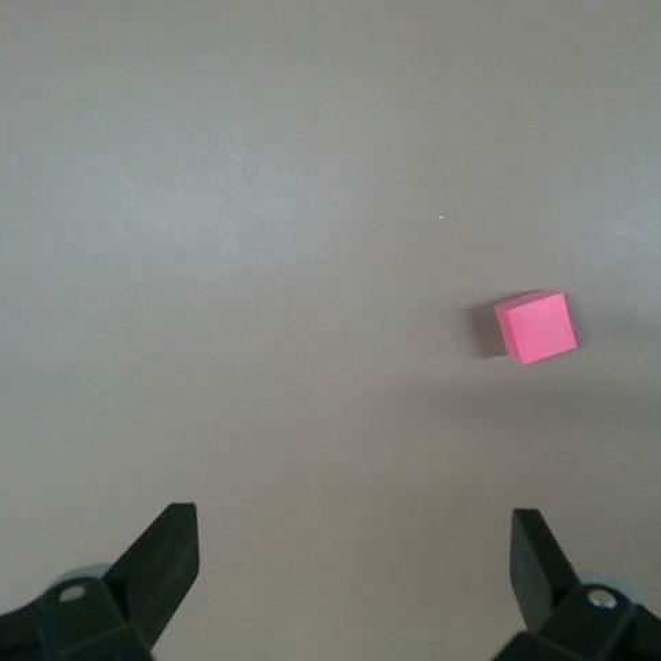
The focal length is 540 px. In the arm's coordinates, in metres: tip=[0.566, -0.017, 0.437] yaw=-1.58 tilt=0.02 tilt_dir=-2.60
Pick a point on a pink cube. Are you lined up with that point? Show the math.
Pink cube: at (536, 322)
Spot straight below the gripper: (376, 351)
Offset right in the image ≈ 0.164 m
Offset up in the image ≈ 0.034 m
Image right, in the arm's axes = (cos(yaw), sin(yaw)) = (cos(-1.58), sin(-1.58)) = (-0.009, -1.000)
Image up, in the arm's axes = (-sin(yaw), cos(yaw)) = (1.000, -0.009)
Move = offset right × image right + offset up × image up = 0.164 × (-0.009, -1.000) + 0.034 × (1.000, -0.009) = (0.033, -0.164) m
Goal = tip + move = (0.566, -0.017) + (0.033, -0.164) = (0.599, -0.181) m
Length of the move = √(0.033² + (-0.164)²) = 0.167 m
Lined up (within 0.02 m)? 0.167 ≥ 0.02, so no
